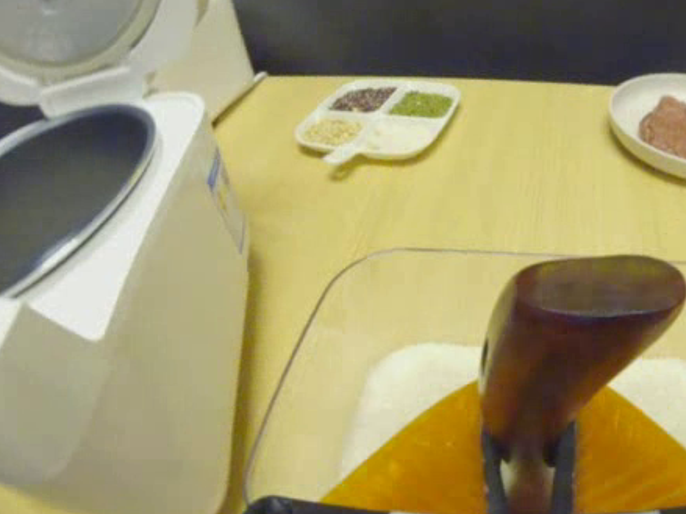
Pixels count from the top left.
Query: I want to know how far the spot located at x=568, y=344 is from the camera. Give it in m.
Result: 0.073
Query: Work out how much farther the spot at pixel x=310, y=77 lies from the camera than the spot at pixel x=161, y=280 does. Give it in m.
Result: 0.466
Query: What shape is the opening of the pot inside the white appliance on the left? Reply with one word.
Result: Round
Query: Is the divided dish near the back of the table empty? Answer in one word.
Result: No
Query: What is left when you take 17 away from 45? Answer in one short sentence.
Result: Taking 17 away from 45 leaves 28.
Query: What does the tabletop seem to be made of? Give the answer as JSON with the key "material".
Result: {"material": "wood"}
Query: How much larger is the depth of the spot at pixel x=578, y=0 than that of the spot at pixel x=292, y=305 (m)?
Result: 0.146
Query: So how far away from us is the spot at pixel x=194, y=263 in this picture (m)?
Result: 0.260
